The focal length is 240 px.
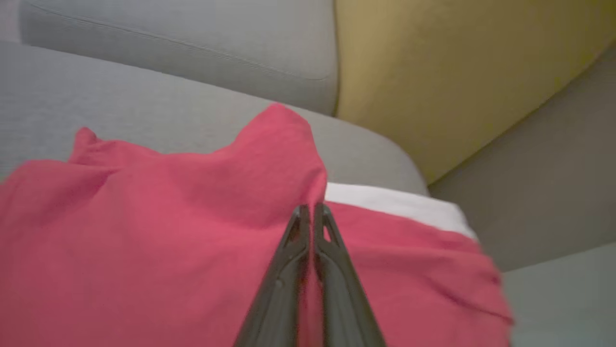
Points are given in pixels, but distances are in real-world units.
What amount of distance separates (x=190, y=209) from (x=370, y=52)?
1.308ft

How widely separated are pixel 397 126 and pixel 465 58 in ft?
0.443

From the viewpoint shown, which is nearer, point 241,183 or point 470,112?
point 241,183

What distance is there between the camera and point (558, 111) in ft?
1.131

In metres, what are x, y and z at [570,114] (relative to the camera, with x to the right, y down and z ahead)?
(0.389, -0.115, 0.331)

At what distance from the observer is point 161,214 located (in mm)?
156

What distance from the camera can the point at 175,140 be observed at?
23.5 cm

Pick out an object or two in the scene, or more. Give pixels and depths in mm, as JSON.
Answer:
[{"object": "red garment", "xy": [159, 231], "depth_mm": 151}]

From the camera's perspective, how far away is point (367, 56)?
413mm

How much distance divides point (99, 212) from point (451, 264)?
0.259 meters

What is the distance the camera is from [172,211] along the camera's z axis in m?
0.158

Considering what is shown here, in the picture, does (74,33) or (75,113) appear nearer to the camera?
(75,113)

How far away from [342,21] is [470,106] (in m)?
0.379

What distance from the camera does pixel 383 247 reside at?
0.639ft

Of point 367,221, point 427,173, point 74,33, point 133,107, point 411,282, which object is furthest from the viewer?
point 427,173

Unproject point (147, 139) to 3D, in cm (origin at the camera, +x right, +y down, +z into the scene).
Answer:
(-15.4, -5.2, 22.5)

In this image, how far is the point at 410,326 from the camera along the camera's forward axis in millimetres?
171

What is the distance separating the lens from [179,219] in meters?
0.157
